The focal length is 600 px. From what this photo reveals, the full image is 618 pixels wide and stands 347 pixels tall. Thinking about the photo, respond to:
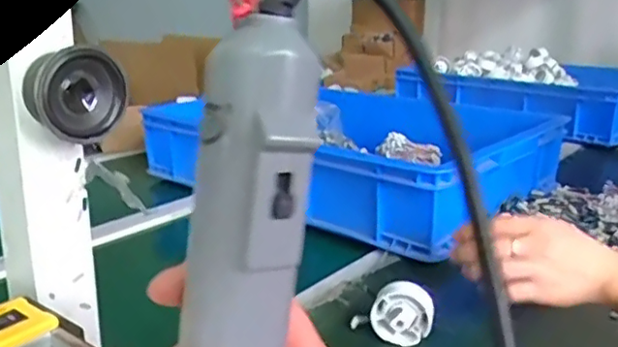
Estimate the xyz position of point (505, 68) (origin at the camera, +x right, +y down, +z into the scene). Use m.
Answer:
(0.517, -0.277, 1.571)

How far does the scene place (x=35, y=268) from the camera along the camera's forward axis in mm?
363

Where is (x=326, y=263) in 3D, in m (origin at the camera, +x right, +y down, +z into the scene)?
(0.024, 0.122, 0.810)

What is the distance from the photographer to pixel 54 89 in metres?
0.325

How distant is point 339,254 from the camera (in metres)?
0.798

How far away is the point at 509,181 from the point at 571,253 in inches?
12.19

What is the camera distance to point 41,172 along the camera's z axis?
0.352 meters

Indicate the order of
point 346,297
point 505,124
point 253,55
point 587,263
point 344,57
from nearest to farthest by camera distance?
1. point 253,55
2. point 587,263
3. point 346,297
4. point 505,124
5. point 344,57

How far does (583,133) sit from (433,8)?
3.082 feet

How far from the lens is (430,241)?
69.9 cm

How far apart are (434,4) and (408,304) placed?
1.721m

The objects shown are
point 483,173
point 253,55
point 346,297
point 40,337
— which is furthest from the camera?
point 483,173

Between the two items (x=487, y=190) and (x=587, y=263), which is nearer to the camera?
(x=587, y=263)

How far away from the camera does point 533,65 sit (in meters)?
1.665

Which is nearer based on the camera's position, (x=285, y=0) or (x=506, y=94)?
(x=285, y=0)

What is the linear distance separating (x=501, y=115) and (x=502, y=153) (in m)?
0.228

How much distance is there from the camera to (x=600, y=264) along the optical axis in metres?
0.549

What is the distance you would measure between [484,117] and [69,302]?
0.822 m

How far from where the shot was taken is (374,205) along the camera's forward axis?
73.6 cm

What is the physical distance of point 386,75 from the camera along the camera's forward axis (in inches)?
79.75

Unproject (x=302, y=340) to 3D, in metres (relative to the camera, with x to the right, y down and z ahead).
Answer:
(-0.002, 0.057, 0.203)

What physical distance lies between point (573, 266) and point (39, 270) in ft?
1.473

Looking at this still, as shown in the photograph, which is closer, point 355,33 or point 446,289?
point 446,289
